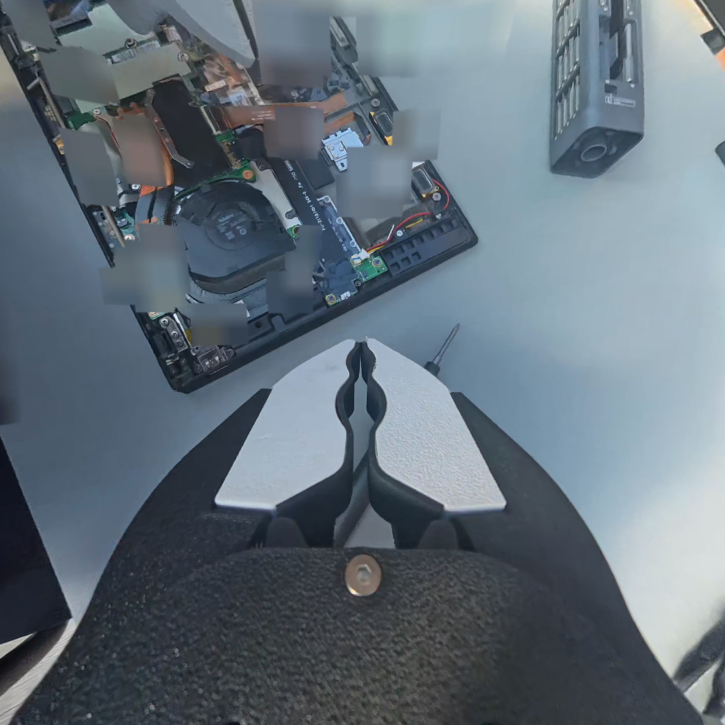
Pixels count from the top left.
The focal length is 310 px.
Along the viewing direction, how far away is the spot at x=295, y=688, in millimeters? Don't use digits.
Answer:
thirty-nine millimetres
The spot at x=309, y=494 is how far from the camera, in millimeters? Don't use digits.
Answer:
sixty-six millimetres
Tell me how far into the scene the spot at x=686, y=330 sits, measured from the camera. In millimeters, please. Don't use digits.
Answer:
two hundred thirteen millimetres
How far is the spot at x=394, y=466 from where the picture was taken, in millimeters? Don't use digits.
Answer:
seventy-two millimetres
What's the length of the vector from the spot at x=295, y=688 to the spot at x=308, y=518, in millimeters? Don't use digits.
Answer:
thirty-one millimetres
